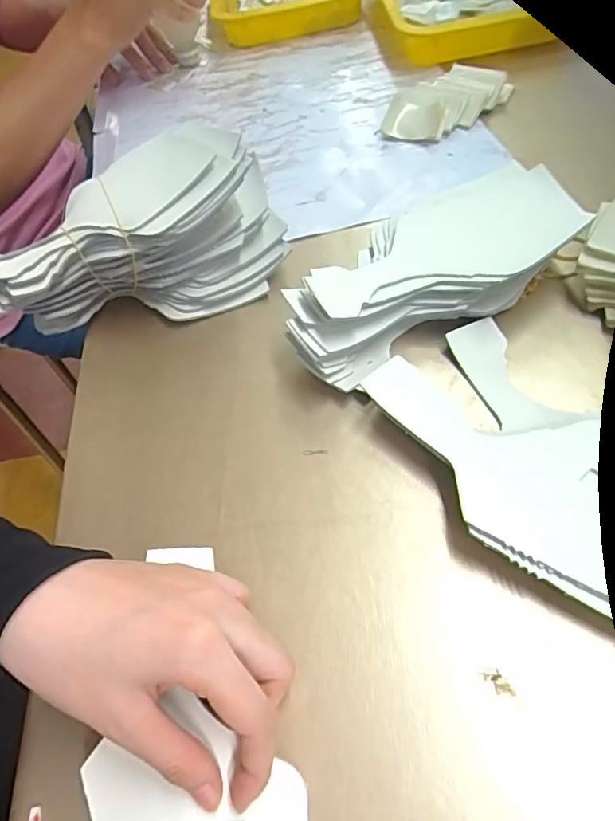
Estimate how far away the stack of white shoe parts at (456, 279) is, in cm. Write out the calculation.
Edges: (295, 351), (578, 203)
Actual span ≈ 21.7 cm
Span in the image = √((578 - 295)² + (351 - 203)²) = 319 px
Focal length ≈ 530 px
Depth = focal length · actual span / span in the image = 530 · 21.7 / 319 = 36.1 cm
